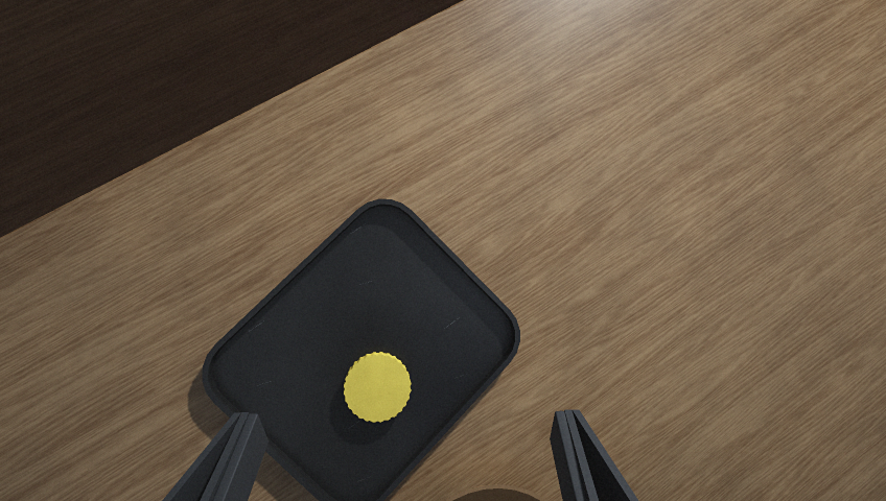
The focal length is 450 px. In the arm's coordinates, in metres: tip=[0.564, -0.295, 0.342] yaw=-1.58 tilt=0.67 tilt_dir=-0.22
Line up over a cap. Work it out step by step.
Cap: at (377, 386)
Going straight down, the gripper lands at: (382, 315)
Offset right in the picture: about -0.004 m
Offset up in the picture: about -0.057 m
Picture right, in the arm's axes = (cos(yaw), sin(yaw)) = (cos(-1.58), sin(-1.58)) = (-0.009, -1.000)
Picture up, in the arm's axes = (-sin(yaw), cos(yaw)) = (1.000, -0.009)
Move = offset right * picture right + offset up * picture up = -0.004 * (-0.009, -1.000) + (-0.057) * (1.000, -0.009) = (-0.057, 0.005) m
Goal = tip + move = (0.564, -0.295) + (-0.057, 0.005) = (0.507, -0.290) m
Length of the move = sqrt((-0.057)^2 + 0.005^2) = 0.057 m
Lined up to begin with (within 0.02 m)? 0.057 >= 0.02, so no
